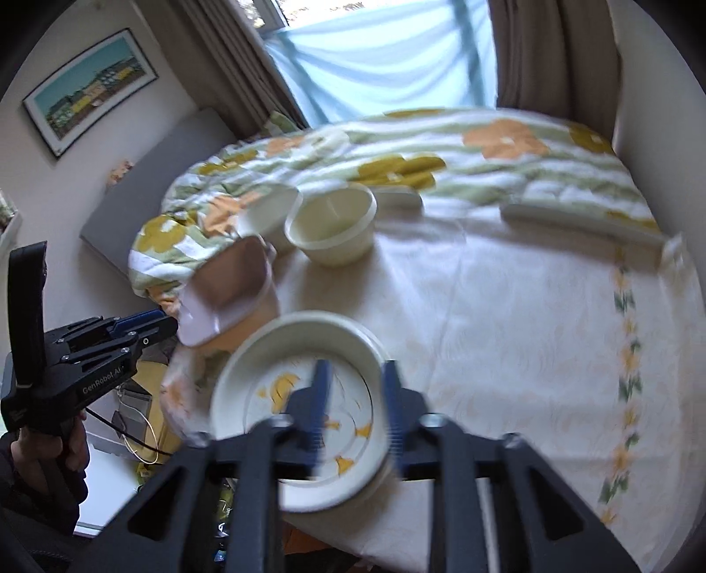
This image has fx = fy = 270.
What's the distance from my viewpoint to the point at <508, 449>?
5.9 cm
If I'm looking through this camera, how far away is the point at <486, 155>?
64.0 cm
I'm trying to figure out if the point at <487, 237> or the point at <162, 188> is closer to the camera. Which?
the point at <487, 237>
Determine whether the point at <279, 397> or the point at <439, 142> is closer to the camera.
the point at <279, 397>
